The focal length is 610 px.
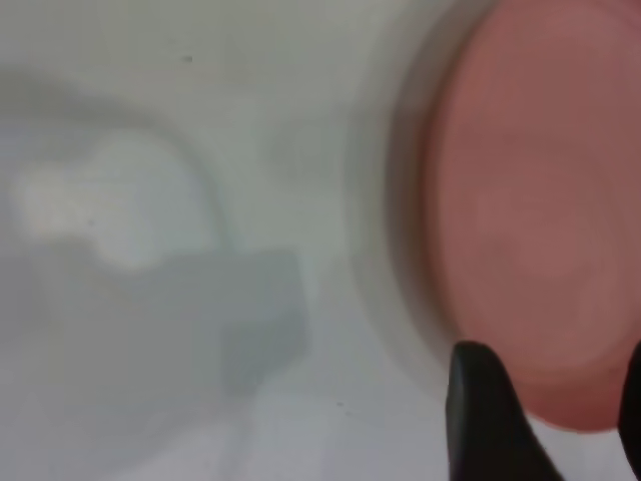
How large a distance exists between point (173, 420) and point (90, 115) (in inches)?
3.80

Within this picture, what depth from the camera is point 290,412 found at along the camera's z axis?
21.8 cm

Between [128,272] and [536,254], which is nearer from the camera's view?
[128,272]

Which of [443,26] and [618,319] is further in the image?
[618,319]

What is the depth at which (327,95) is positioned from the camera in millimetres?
217

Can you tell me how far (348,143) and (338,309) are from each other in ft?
0.198

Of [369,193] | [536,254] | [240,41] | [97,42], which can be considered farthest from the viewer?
[536,254]

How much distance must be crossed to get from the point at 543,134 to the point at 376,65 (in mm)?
91

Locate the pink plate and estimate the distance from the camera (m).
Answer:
(530, 210), 0.272 m

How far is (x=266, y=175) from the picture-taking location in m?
0.207

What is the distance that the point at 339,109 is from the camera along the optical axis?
8.65 inches

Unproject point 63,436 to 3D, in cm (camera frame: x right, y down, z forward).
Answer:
(-7.6, 5.5, 17.9)

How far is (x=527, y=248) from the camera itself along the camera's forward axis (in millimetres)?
273

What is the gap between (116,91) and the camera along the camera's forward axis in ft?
0.595

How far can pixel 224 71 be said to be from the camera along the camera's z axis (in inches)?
7.77

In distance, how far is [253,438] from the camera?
0.692 feet

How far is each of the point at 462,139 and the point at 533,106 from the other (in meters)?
0.043

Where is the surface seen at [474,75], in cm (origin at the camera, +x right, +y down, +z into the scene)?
(5.9, -6.9, 24.7)
